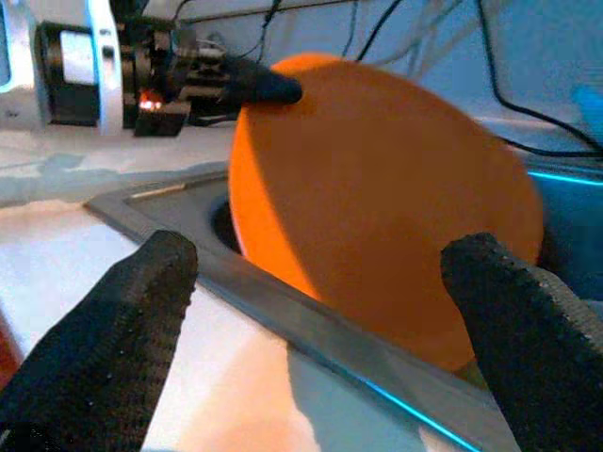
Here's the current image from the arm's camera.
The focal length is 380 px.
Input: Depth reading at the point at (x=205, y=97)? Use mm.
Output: 238 mm
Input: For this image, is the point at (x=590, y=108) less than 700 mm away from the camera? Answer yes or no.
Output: yes
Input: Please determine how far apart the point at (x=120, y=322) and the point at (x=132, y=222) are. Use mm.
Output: 194 mm
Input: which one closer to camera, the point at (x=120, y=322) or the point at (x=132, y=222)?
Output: the point at (x=120, y=322)
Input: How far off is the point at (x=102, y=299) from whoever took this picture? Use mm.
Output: 68 mm
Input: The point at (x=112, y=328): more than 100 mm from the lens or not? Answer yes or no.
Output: no
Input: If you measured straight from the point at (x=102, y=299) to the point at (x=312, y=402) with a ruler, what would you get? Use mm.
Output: 85 mm
